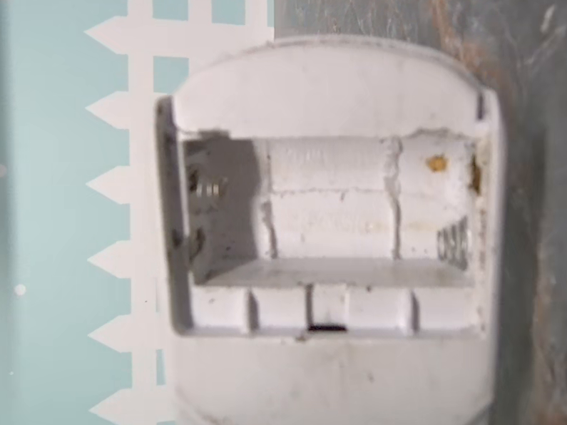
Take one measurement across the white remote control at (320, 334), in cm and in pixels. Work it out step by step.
True size ≈ 5.2 cm
Edges: (172, 334), (496, 334)
Size in the image = 496 − 172 = 324 px
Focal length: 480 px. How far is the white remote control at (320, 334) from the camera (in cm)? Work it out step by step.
Depth = focal length × true size ÷ size in the image = 480 × 5.2 ÷ 324 = 7.7 cm
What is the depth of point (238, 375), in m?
0.079
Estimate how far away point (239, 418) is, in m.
0.080
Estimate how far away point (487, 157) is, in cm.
7.4
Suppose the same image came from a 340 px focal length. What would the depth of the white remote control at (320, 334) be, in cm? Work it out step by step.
Depth = focal length × true size ÷ size in the image = 340 × 5.2 ÷ 324 = 5.5 cm
